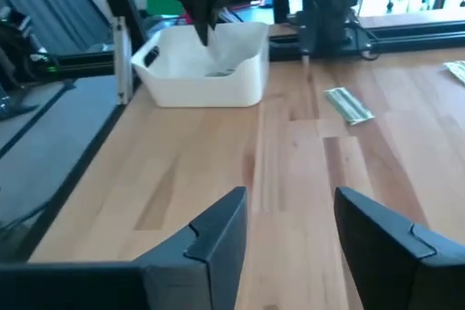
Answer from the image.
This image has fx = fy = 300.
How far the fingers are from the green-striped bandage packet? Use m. 0.343 m
